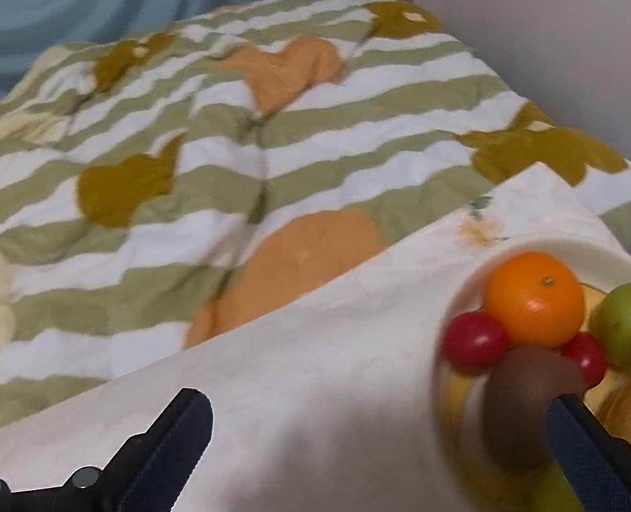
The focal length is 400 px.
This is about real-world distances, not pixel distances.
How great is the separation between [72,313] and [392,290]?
41.6 cm

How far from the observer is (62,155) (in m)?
0.57

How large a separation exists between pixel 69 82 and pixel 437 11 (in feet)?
3.24

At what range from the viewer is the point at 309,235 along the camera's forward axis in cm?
44.4

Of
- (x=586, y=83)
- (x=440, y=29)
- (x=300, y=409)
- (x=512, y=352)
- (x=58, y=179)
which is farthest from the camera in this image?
(x=440, y=29)

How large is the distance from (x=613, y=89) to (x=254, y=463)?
0.83m

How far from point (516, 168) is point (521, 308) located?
325mm

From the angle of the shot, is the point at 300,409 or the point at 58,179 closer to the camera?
the point at 300,409

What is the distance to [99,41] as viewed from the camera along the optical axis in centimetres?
99.3

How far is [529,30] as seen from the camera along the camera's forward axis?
27.42 inches

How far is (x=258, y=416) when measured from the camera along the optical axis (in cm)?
20.0

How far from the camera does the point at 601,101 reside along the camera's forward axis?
1.971 feet

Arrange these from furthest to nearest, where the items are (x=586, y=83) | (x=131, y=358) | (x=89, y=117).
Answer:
1. (x=89, y=117)
2. (x=586, y=83)
3. (x=131, y=358)

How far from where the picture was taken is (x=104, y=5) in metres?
0.92

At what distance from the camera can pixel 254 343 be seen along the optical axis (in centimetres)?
23.2

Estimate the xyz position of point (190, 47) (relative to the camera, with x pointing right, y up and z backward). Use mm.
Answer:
(-286, 451, -753)

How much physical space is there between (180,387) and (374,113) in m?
0.54

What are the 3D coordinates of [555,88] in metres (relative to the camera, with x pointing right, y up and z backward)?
(0.511, 0.385, -0.708)

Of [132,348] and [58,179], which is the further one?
[58,179]

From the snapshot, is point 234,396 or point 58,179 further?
point 58,179

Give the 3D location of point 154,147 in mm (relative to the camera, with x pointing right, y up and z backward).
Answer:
(-266, 177, -596)

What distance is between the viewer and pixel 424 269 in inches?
9.94

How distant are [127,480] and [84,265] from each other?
507 mm
